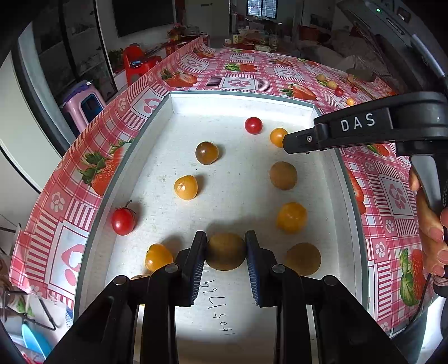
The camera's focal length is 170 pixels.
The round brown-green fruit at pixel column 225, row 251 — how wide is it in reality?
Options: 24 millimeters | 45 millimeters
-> 24 millimeters
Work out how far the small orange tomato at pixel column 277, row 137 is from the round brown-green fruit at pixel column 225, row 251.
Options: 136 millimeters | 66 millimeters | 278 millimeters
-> 136 millimeters
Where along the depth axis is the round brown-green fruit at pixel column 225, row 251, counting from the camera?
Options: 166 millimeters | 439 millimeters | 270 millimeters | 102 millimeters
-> 102 millimeters
